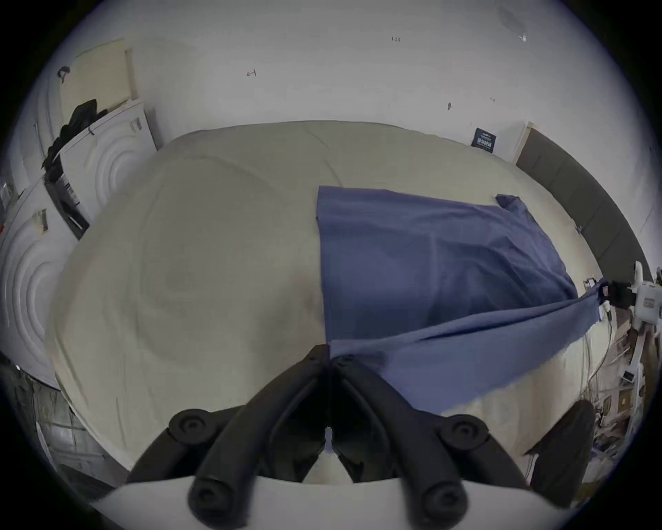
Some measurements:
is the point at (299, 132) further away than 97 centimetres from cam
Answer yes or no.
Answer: No
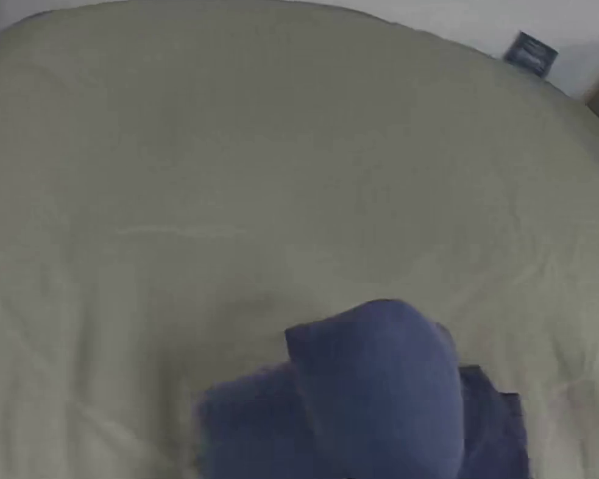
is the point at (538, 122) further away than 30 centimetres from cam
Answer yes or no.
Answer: Yes
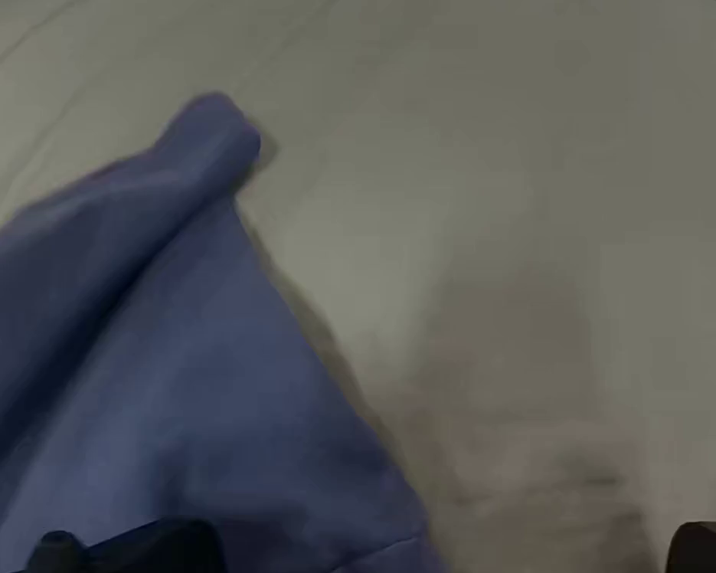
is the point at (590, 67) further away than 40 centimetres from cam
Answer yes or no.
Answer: No
